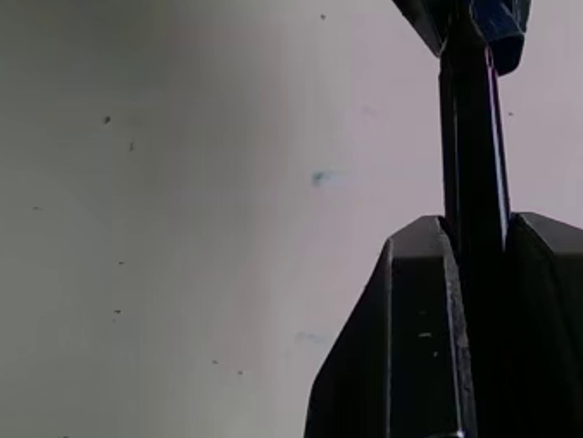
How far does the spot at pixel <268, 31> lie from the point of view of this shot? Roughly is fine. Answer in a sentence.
The spot at pixel <268, 31> is at a depth of 7 inches.

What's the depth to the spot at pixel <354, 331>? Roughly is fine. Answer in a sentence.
The camera's distance to the spot at pixel <354, 331> comes out to 3 inches.

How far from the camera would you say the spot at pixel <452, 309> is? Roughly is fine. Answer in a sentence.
The spot at pixel <452, 309> sits 3 inches from the camera.

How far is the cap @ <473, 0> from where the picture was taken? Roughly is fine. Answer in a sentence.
In camera coordinates, the cap @ <473, 0> has a depth of 4 inches.

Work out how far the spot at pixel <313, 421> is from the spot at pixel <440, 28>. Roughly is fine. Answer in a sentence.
The distance separating the spot at pixel <313, 421> and the spot at pixel <440, 28> is roughly 3 inches.

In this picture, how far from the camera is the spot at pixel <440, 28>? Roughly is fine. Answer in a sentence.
The estimated depth of the spot at pixel <440, 28> from the camera is 4 inches.

